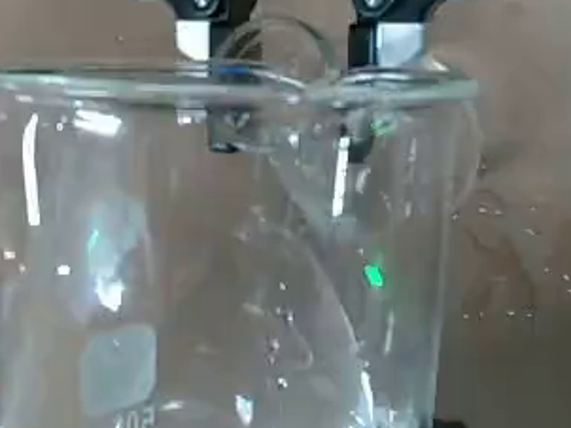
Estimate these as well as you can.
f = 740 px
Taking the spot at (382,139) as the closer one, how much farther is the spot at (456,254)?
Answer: 7.2 inches
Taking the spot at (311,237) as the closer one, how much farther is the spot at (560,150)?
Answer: 6.7 inches
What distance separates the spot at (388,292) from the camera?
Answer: 7.5 inches
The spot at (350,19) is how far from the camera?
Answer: 14.6 inches
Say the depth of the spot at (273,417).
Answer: 6.6 inches
